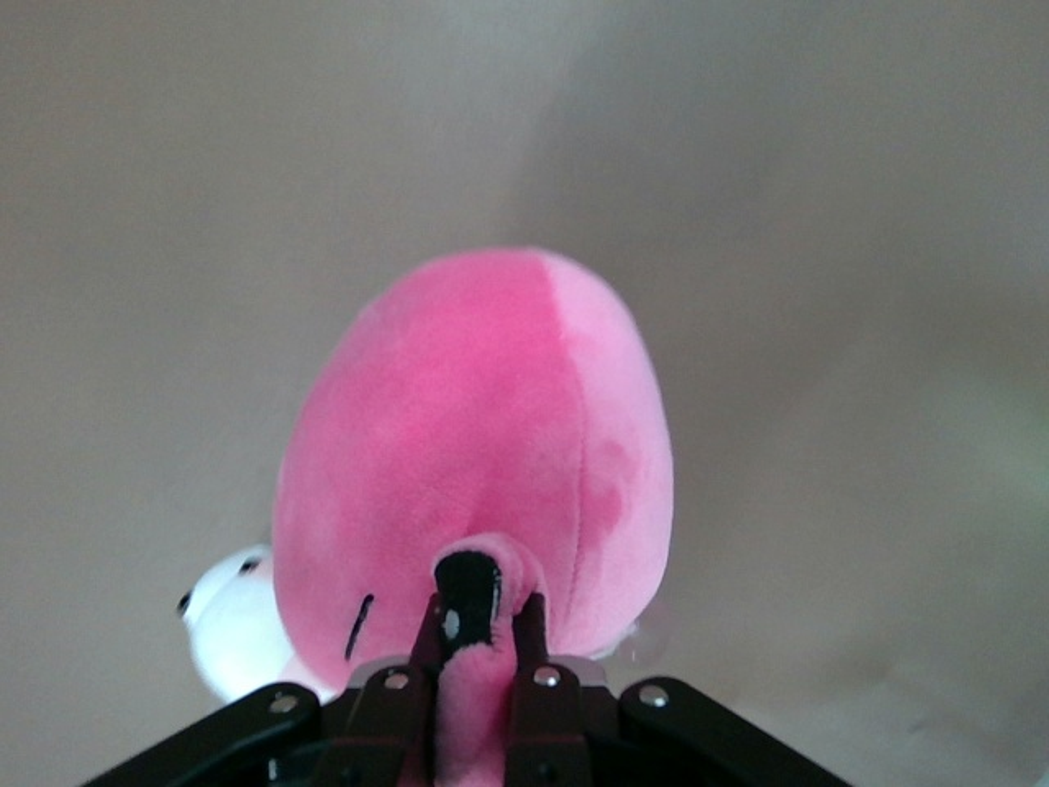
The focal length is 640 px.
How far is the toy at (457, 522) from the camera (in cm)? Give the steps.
True span ≈ 14.5 cm
Edges: (337, 686), (621, 302)
Span in the image = √((621 - 337)² + (686 - 302)²) = 478 px
Distance = focal length × true span / span in the image = 640 × 14.5 / 478 = 19.4 cm
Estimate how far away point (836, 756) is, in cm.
65.1
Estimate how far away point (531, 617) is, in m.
0.145
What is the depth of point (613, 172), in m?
0.441
